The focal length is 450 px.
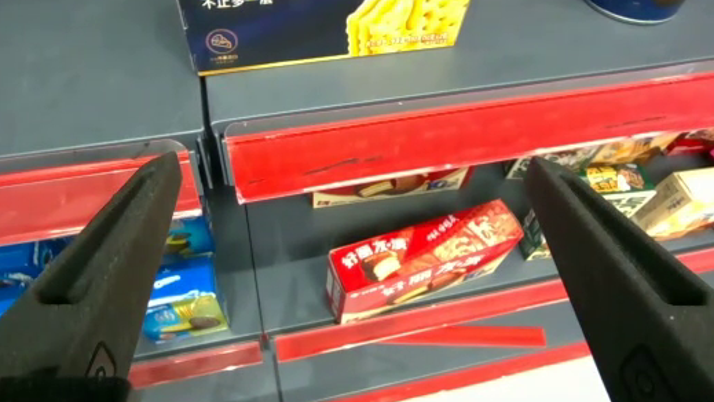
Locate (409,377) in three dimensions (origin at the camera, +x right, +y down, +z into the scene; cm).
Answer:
(9.3, 32.2, 83.9)

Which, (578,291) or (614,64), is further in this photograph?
(614,64)

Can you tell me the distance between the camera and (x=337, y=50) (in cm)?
23.4

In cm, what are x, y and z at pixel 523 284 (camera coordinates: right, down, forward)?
(21.3, 10.7, 59.9)

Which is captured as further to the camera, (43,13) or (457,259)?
(457,259)

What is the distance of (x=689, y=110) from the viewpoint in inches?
11.13

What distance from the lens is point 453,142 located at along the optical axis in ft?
0.809

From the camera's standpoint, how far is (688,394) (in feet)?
0.230

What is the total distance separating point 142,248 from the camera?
89mm

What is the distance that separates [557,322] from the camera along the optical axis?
3.048ft

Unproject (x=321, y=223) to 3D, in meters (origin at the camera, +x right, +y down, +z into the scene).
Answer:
(-0.050, 0.030, 0.612)

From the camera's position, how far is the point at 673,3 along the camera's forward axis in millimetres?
275

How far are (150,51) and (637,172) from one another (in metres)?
0.536

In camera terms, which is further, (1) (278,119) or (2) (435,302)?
(2) (435,302)

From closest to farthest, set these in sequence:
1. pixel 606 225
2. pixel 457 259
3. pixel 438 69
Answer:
pixel 606 225 < pixel 438 69 < pixel 457 259

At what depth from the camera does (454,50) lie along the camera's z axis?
253 millimetres

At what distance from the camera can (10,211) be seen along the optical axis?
0.200 m

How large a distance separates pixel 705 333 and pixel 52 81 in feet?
0.867

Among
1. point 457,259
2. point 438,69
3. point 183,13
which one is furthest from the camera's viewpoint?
point 457,259

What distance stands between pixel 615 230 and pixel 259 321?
0.497 meters

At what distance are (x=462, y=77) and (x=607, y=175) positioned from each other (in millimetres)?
366

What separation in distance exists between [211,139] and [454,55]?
0.463 feet

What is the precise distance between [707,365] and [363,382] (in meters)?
0.811
